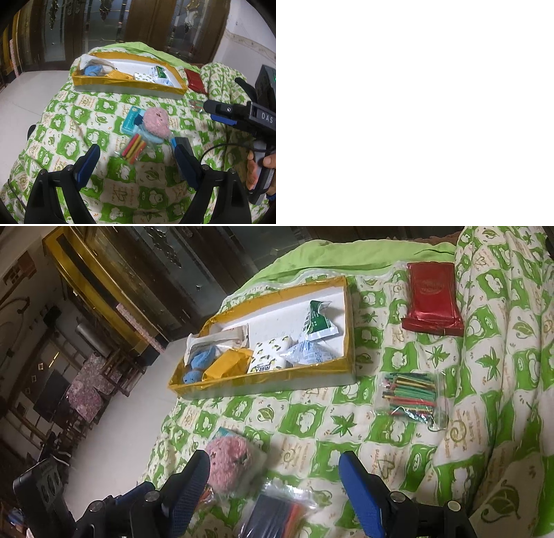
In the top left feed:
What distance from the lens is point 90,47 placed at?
3.146ft

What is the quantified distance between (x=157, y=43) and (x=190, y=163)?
1.144 meters

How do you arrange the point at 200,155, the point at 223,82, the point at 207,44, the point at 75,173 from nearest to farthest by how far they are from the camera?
the point at 75,173
the point at 200,155
the point at 223,82
the point at 207,44

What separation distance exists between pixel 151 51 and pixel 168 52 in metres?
0.678

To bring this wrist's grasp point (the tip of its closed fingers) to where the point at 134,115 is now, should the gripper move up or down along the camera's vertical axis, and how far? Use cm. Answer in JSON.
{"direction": "up", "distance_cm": 3.5}

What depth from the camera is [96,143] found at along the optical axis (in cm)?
15.8

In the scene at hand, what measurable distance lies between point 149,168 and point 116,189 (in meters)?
0.061

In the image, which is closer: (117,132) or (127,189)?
(127,189)

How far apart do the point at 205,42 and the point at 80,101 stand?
1268 millimetres

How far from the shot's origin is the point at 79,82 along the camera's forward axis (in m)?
0.206

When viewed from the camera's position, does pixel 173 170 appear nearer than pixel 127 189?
No

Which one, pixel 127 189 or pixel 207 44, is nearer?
pixel 127 189

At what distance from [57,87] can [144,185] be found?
1259mm

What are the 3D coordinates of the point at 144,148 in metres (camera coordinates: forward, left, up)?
(0.155, -0.009, -0.048)

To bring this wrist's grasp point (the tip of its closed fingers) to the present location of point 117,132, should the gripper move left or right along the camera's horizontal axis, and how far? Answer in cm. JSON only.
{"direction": "left", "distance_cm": 3.6}

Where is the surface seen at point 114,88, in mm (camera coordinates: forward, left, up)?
(237, 56, 64)

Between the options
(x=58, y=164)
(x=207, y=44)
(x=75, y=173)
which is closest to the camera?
(x=75, y=173)

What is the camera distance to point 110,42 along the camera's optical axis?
0.923 metres

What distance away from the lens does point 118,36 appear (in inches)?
34.28

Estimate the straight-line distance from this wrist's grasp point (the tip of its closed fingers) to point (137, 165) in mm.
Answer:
49

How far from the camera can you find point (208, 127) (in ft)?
0.769

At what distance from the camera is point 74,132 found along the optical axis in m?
0.156

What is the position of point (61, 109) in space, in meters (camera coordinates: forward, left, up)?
(0.178, 0.159, 0.014)

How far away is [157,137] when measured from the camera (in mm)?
160

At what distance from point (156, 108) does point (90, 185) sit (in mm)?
159

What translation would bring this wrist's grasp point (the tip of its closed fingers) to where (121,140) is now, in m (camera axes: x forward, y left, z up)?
(0.046, 0.027, -0.006)

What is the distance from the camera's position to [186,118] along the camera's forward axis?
245mm
